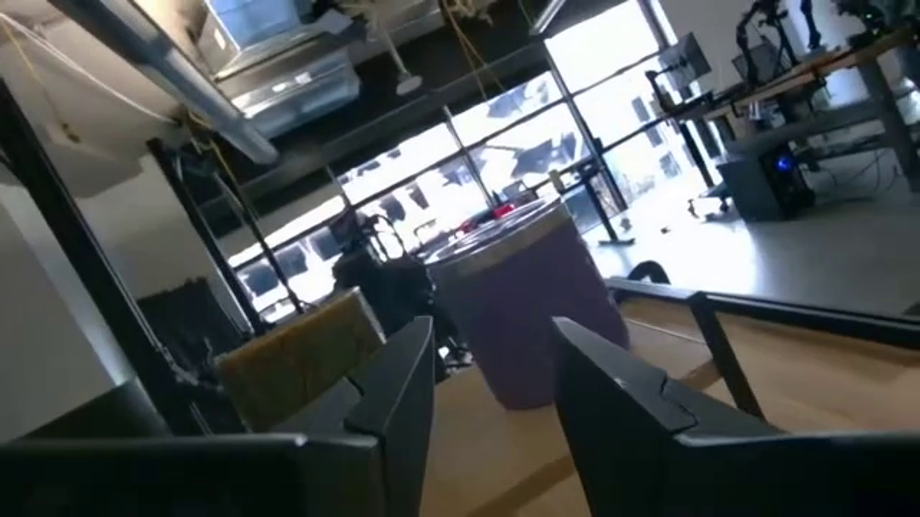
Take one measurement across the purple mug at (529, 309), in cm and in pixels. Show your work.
Actual span ≈ 9.2 cm
Opposite edges: (468, 346), (596, 269)
Span in the image = √((596 - 468)² + (346 - 269)²) = 149 px
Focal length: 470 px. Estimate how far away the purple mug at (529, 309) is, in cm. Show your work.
Distance from the camera = focal length · actual span / span in the image = 470 · 9.2 / 149 = 29.0 cm
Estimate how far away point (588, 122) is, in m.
4.819
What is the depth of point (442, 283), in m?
0.291
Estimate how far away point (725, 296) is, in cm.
61.5
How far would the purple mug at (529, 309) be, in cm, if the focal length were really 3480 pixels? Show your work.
Distance from the camera = focal length · actual span / span in the image = 3480 · 9.2 / 149 = 214.9 cm
